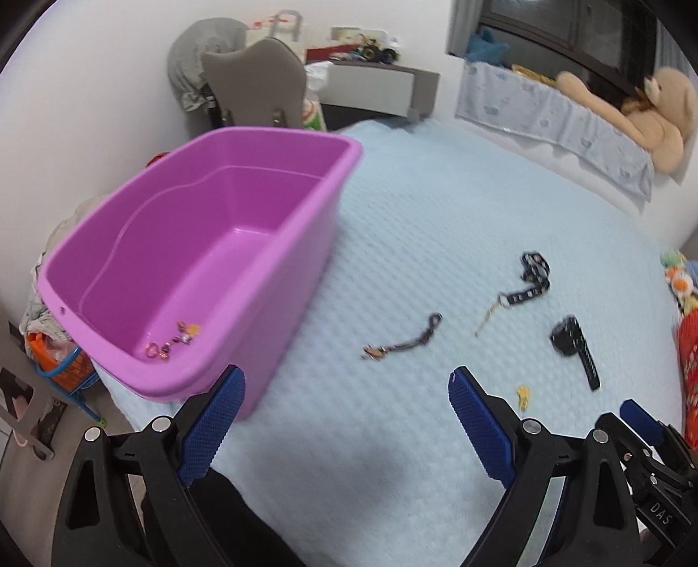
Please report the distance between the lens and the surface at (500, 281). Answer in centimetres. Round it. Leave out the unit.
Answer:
43
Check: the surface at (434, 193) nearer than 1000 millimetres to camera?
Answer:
Yes
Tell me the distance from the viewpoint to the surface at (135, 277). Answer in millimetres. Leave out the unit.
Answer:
276
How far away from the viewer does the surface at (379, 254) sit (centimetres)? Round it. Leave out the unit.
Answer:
45
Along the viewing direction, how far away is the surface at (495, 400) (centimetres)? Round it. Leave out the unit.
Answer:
8
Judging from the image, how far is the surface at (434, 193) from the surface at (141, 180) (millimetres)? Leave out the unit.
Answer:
583
